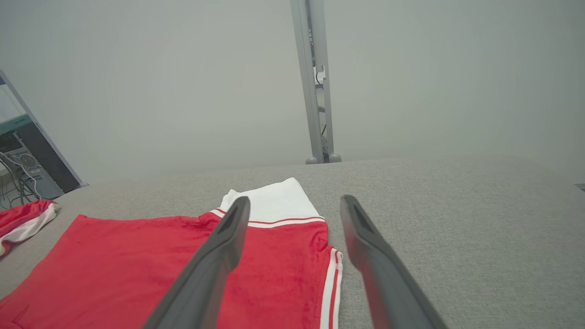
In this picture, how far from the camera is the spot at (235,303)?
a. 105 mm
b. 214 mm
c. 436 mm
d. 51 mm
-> b
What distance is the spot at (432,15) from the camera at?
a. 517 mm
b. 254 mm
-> a
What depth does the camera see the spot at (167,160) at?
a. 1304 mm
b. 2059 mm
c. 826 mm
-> c
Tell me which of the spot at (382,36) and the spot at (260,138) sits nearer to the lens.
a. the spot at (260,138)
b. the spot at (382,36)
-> b
